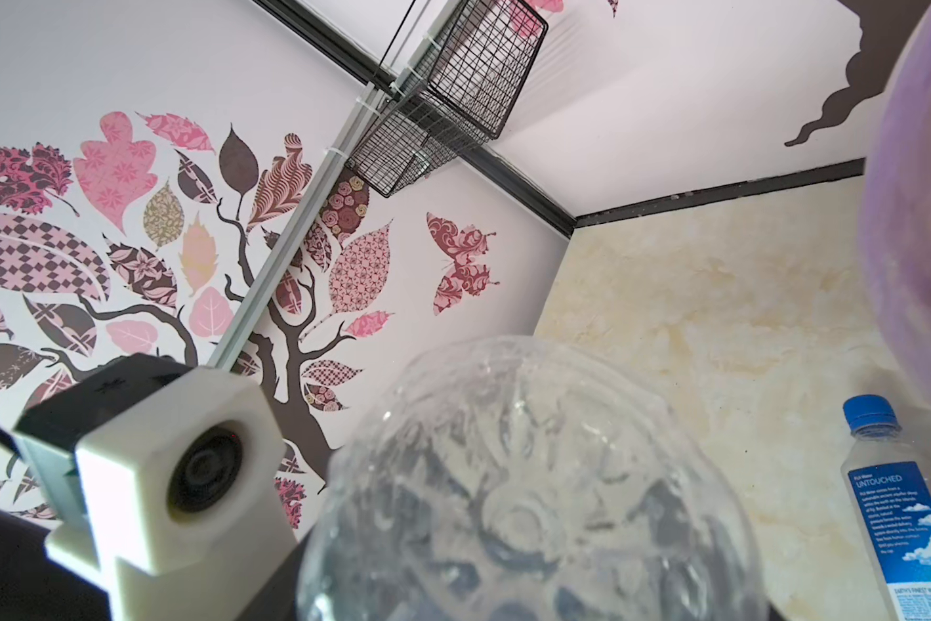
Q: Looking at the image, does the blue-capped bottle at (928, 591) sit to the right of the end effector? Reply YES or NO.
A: YES
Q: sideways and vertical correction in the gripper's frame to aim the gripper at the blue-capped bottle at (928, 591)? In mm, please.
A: You'd move 249 millimeters to the right and 194 millimeters down.
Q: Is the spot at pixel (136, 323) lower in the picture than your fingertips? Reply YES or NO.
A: NO.
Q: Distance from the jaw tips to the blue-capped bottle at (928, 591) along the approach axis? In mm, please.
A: 83 millimeters ahead.
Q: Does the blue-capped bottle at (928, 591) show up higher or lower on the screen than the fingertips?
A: The blue-capped bottle at (928, 591) is lower in the image.
